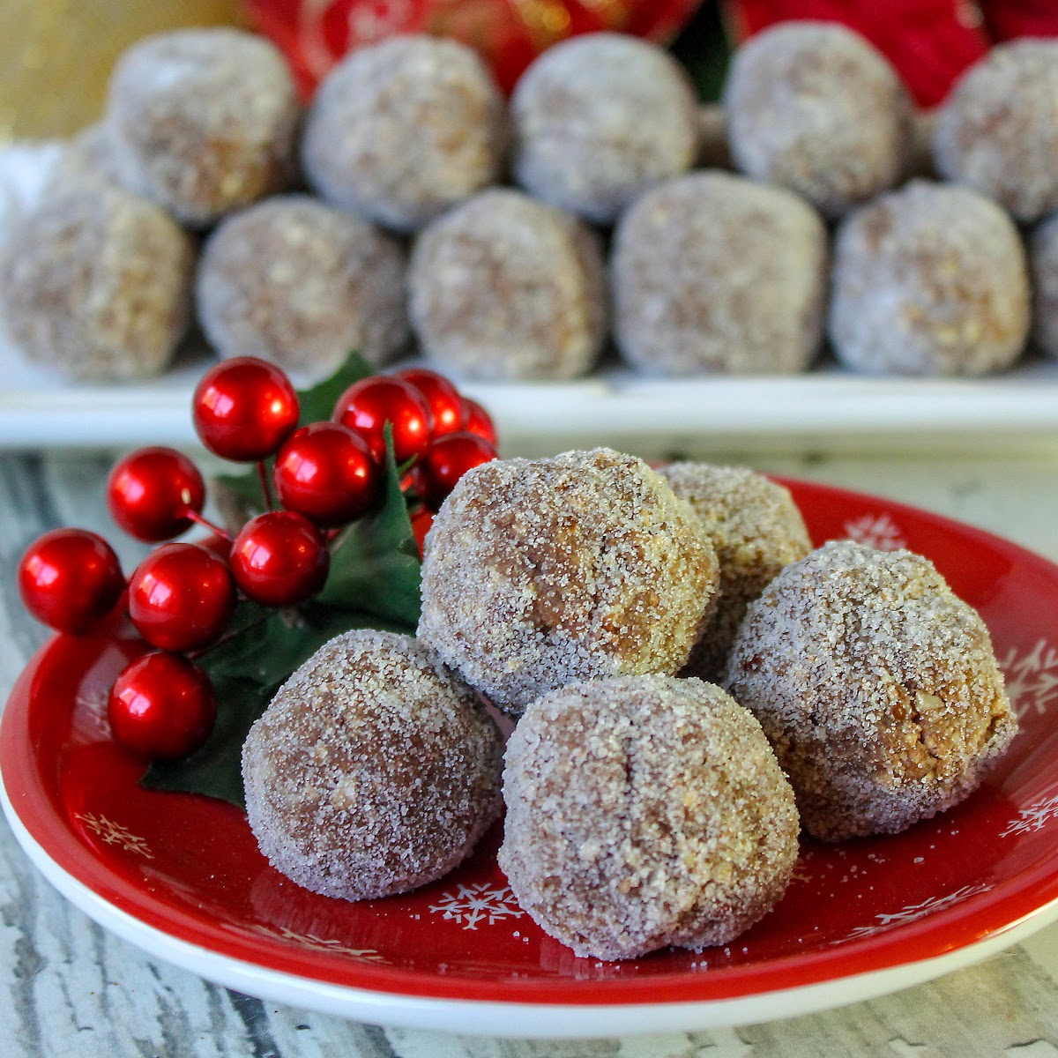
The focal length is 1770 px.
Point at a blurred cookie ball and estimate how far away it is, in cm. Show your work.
Position in the image: (301, 287)
Opposite edges: (197, 271), (403, 305)
Size in the image = sqrt((403 - 197)^2 + (305 - 271)^2) = 209 px
Actual size: about 3.6 cm
Distance = focal length * actual size / size in the image = 1770 * 3.6 / 209 = 30.5 cm
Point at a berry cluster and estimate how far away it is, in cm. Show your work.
Position in the image: (264, 547)
Opposite edges: (69, 631), (441, 377)
Size in the image = sqrt((441 - 69)^2 + (631 - 377)^2) = 450 px
Actual size: about 5.1 cm
Distance = focal length * actual size / size in the image = 1770 * 5.1 / 450 = 20.1 cm
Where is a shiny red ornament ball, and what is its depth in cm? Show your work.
Position in the image: (162, 707)
Opposite edges: (110, 728), (211, 687)
Size in the image = sqrt((211 - 110)^2 + (728 - 687)^2) = 109 px
Actual size: about 1.2 cm
Distance = focal length * actual size / size in the image = 1770 * 1.2 / 109 = 19.5 cm
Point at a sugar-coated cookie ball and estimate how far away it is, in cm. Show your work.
Position in the image: (562, 576)
Opposite edges: (423, 597), (711, 550)
Size in the image = sqrt((711 - 423)^2 + (597 - 550)^2) = 292 px
Actual size: about 2.8 cm
Distance = focal length * actual size / size in the image = 1770 * 2.8 / 292 = 17.0 cm
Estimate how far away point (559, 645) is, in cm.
16.9
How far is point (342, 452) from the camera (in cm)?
19.6
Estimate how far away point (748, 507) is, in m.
0.20
